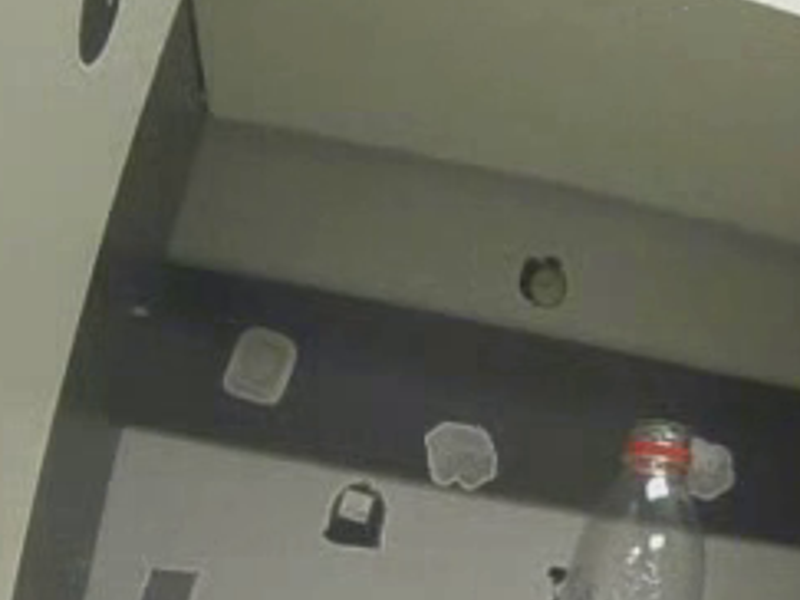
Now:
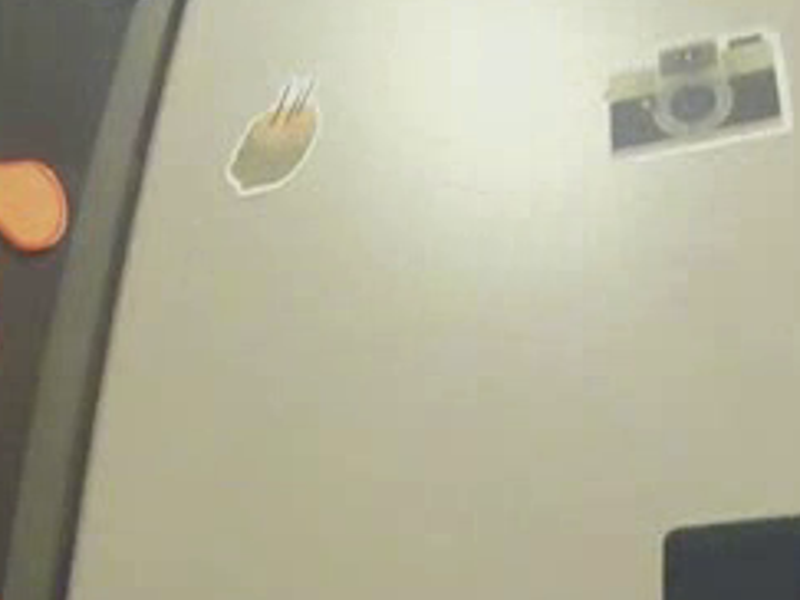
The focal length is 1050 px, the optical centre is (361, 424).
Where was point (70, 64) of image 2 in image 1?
out of view
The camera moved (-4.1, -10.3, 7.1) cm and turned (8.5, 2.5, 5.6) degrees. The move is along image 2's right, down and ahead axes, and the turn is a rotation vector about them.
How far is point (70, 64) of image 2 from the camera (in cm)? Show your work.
Same point in image 1: out of view, so can't triangulate
Depth ~ 88.8 cm
